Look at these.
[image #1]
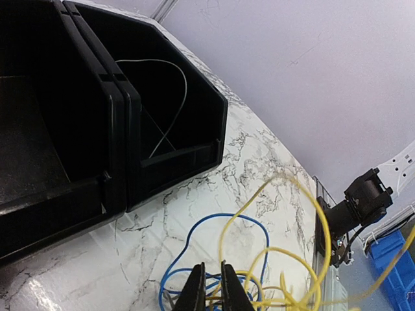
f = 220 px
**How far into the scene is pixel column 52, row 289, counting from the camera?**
~3.3 inches.

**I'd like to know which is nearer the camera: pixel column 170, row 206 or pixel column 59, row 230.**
Pixel column 59, row 230.

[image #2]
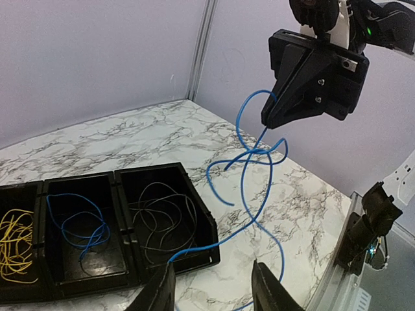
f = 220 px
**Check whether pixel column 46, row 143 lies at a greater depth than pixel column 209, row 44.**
No.

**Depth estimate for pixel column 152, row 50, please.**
~25.6 inches.

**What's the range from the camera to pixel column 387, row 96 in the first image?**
~17.1 inches.

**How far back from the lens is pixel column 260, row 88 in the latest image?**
~27.6 inches.

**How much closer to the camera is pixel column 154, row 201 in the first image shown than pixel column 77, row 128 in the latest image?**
14.3 inches.

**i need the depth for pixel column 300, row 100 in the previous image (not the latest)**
~21.4 inches.

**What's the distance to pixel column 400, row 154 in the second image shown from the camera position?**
~18.1 inches.

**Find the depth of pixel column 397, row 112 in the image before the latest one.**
~17.1 inches.

